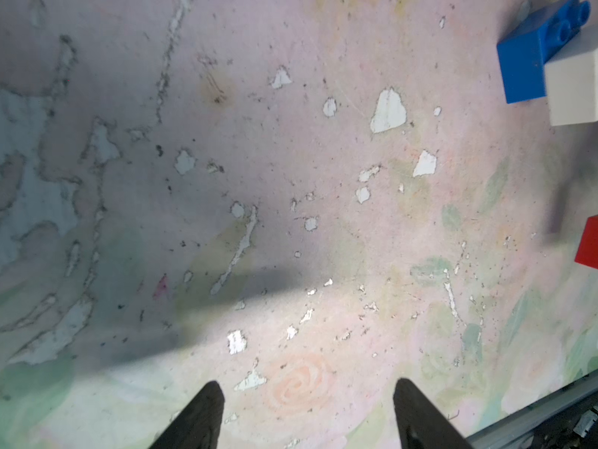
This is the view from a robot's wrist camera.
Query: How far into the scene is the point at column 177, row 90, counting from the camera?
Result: 9.1cm.
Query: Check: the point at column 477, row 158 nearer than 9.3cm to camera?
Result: No.
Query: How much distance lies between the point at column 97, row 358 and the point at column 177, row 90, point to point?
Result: 9.9cm.
